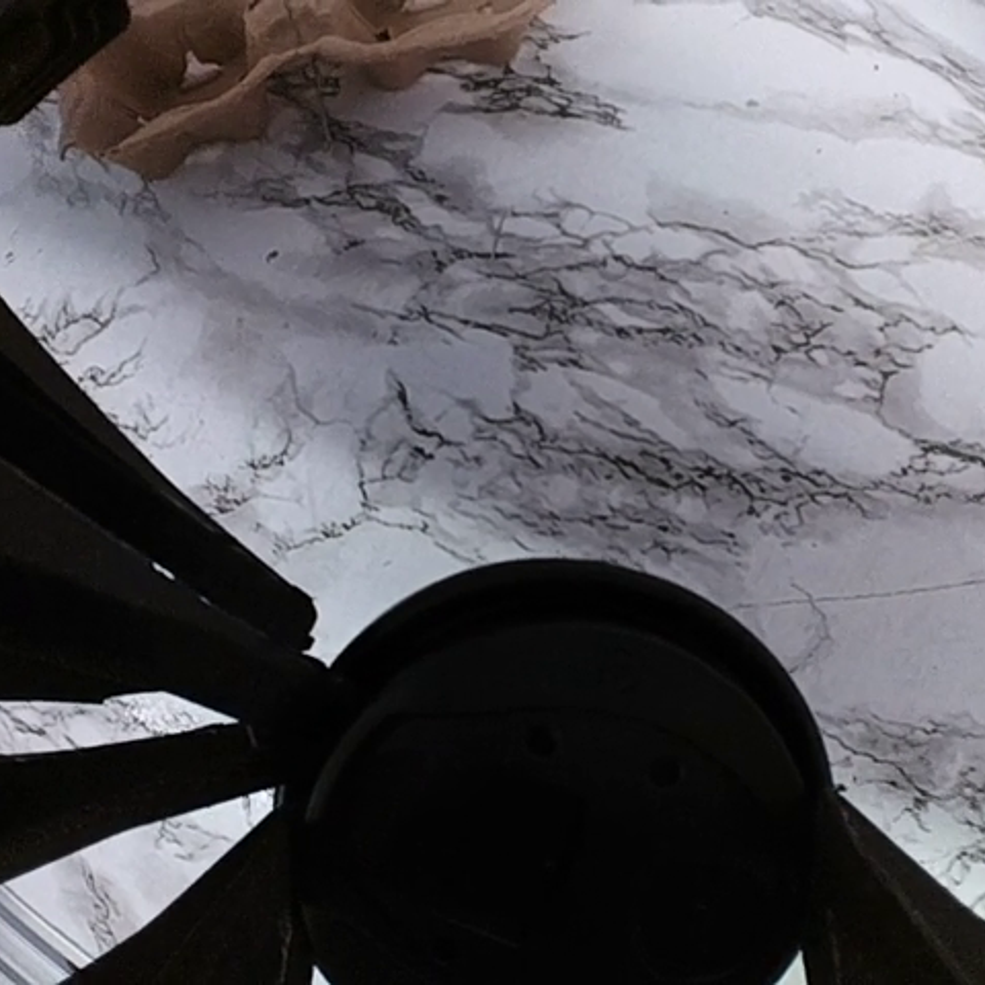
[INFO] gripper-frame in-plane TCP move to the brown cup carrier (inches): 6.6 left, 5.5 up
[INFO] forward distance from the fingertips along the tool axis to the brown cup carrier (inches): 9.7
